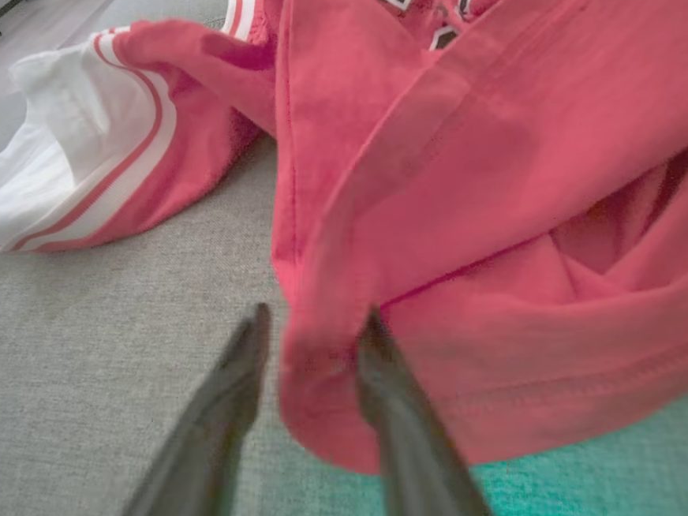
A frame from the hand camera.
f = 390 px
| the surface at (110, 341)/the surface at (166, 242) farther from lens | the surface at (166, 242) |
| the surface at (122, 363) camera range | 123 mm |
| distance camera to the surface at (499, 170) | 111 mm |
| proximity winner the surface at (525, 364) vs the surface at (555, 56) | the surface at (525, 364) |
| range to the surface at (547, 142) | 113 mm |
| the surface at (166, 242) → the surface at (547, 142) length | 136 mm |
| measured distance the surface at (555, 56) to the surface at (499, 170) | 39 mm |
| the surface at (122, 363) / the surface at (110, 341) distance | 11 mm |
